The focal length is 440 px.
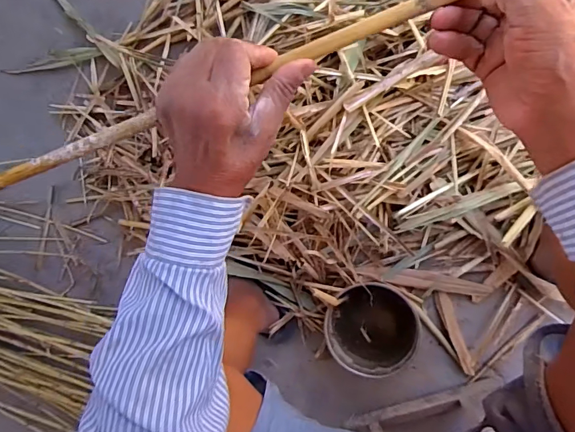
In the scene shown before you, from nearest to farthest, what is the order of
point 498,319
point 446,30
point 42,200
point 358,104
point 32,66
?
point 446,30 < point 358,104 < point 498,319 < point 32,66 < point 42,200

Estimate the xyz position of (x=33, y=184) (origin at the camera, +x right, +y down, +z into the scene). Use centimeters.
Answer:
(-58.8, -7.3, 100.7)

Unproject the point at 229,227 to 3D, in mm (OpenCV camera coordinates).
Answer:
(-46, 9, 345)

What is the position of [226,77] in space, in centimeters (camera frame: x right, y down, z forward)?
(-4.0, -9.1, 28.6)

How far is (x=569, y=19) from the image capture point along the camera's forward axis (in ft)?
0.798

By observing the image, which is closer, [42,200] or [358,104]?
[358,104]

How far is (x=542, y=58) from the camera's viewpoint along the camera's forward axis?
0.819 feet

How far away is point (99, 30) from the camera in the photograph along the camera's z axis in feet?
3.033

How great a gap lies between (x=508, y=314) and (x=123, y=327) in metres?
0.667

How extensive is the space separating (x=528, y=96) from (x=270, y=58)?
173 millimetres

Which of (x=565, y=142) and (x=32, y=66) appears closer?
(x=565, y=142)

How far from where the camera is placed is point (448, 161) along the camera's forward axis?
2.417 feet

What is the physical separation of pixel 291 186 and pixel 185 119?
1.324 ft

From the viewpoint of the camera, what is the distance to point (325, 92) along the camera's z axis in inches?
29.63

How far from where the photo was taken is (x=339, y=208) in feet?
2.443

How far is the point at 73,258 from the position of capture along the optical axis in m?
0.963

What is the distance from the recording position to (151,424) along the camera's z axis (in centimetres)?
32.2

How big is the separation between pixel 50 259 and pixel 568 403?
3.265 feet

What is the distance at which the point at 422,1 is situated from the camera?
0.974 ft

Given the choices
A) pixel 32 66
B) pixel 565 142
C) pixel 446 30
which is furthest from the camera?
pixel 32 66

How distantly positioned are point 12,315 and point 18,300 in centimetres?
5.3

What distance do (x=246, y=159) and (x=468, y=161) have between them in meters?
0.545

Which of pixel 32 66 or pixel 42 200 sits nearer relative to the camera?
pixel 32 66
